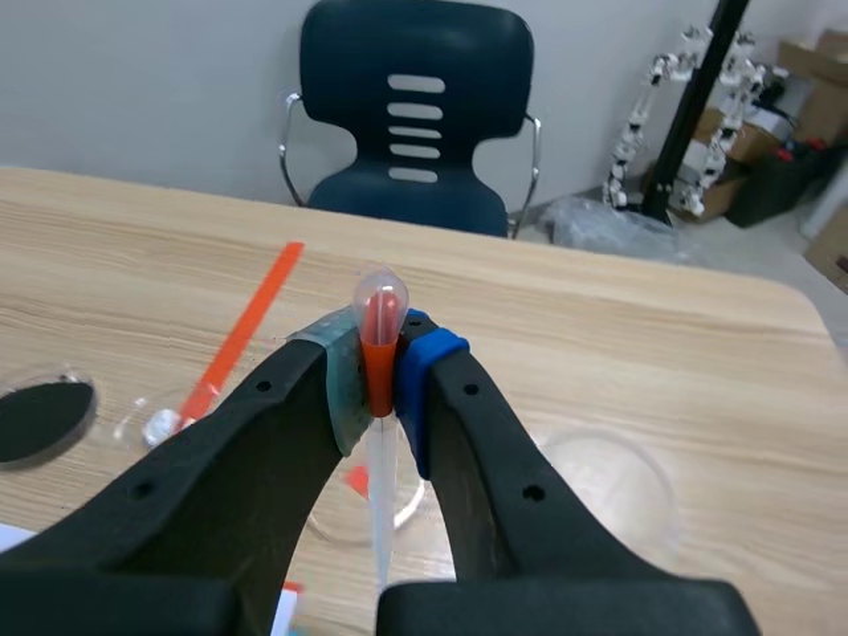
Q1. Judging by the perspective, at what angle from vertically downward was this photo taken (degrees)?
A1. 44 deg

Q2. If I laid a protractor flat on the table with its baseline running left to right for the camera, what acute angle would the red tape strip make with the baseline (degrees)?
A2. 78 deg

